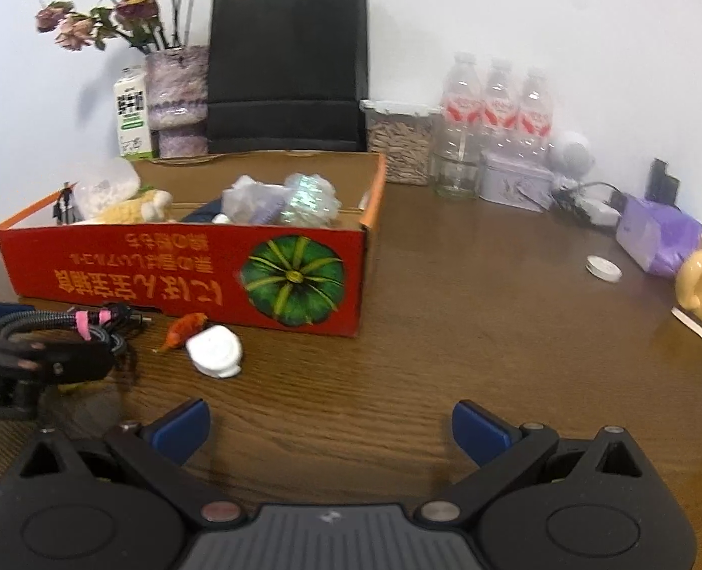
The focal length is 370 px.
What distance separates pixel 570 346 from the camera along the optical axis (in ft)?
0.752

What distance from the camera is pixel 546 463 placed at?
7.5 centimetres

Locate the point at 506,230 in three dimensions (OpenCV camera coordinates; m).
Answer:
(0.183, -0.066, 0.413)

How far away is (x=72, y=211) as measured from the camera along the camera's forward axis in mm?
282

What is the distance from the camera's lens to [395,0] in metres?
0.505

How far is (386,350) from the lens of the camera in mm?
221

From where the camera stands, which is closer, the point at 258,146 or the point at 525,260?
the point at 525,260

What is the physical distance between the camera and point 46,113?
699 millimetres

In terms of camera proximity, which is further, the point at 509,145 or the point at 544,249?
the point at 509,145

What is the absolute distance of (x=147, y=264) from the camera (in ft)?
0.702

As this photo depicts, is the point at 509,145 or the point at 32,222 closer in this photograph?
the point at 32,222

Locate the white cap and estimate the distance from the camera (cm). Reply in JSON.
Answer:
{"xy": [214, 350], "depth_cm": 19.3}

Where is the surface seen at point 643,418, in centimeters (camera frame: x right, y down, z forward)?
(18.4, 7.8, 16.8)

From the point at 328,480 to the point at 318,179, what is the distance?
0.843ft

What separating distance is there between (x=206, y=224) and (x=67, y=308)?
0.546 feet

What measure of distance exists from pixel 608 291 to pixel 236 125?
0.572m

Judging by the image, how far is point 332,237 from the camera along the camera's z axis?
0.193m

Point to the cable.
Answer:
(66, 325)

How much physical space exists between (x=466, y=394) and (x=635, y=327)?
0.197 meters
